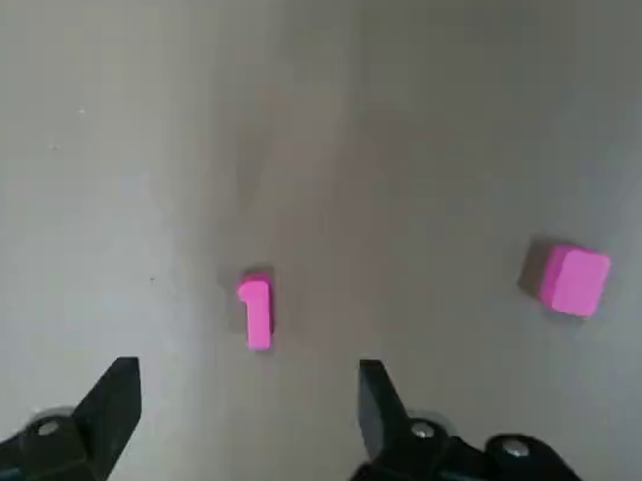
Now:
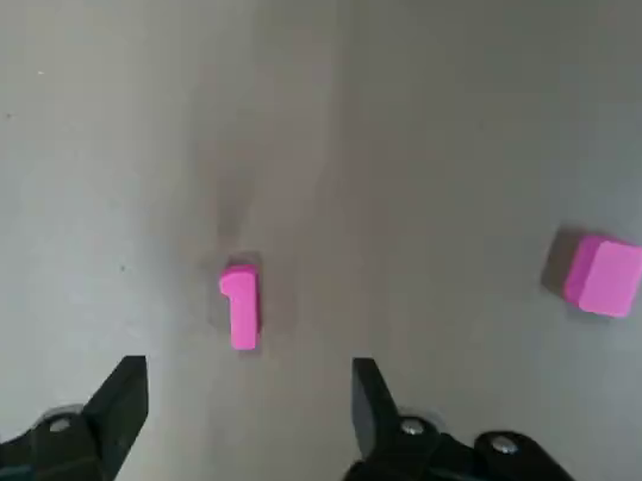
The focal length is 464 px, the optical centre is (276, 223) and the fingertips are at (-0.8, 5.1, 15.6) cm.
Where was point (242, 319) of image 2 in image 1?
[257, 324]
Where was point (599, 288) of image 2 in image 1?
[569, 291]
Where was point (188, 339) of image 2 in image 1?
[209, 343]
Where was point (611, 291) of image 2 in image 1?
[580, 293]
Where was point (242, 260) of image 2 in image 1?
[257, 269]
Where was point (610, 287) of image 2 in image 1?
[579, 290]
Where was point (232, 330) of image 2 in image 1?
[249, 334]
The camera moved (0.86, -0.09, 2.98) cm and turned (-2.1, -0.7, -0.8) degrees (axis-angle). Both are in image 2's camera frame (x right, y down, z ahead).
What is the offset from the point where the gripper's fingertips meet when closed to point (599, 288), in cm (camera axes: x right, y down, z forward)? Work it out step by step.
Same point in image 1: (569, 291)
Lens distortion: small
With the camera's turn undone = (569, 291) rotated by (2.1, 0.7, 0.8) degrees = (575, 278)
Disparity in x = 575 − 599 = -24 px
Pixels from centre = 575 − 276 = 299 px
Depth = (focal length × move right − pixels from centre × move ahead) ÷ disparity = (464 × 0.86 − 299 × 2.98) ÷ (-24) = (399.04 − 891.02) ÷ (-24) = -491.98 ÷ (-24) = 20.5 cm
Right of the camera ≈ 14.5 cm
Down from the camera ≈ 2.9 cm
From the fingertips = (right, down, depth) − fingertips = (14.5, 2.9, 20.5) − (-0.8, 5.1, 15.6) = (15.3, -2.2, 4.9) cm
Between the fingers? no
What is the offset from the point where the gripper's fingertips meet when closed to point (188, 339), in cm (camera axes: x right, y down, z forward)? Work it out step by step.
Same point in image 1: (209, 343)
Lens distortion: small
With the camera's turn undone = (209, 343) rotated by (2.1, 0.7, 0.8) degrees = (214, 324)
Disparity in x = 214 − 188 = 26 px
Pixels from centre = 214 − 276 = -62 px
Depth = (focal length × move right − pixels from centre × move ahead) ÷ disparity = (464 × 0.86 − (-62) × 2.98) ÷ 26 = (399.04 − (-184.76)) ÷ 26 = 583.8 ÷ 26 = 22.5 cm
Right of the camera = (x − centre x) × depth ÷ focal length = (188 − 276) × 22.5 ÷ 464 = -4.3 cm
Down from the camera = (y − centre y) × depth ÷ focal length = (339 − 223) × 22.5 ÷ 464 = 5.6 cm
From the fingertips = (right, down, depth) − fingertips = (-4.3, 5.6, 22.5) − (-0.8, 5.1, 15.6) = (-3.5, 0.5, 6.9) cm
Between the fingers? no
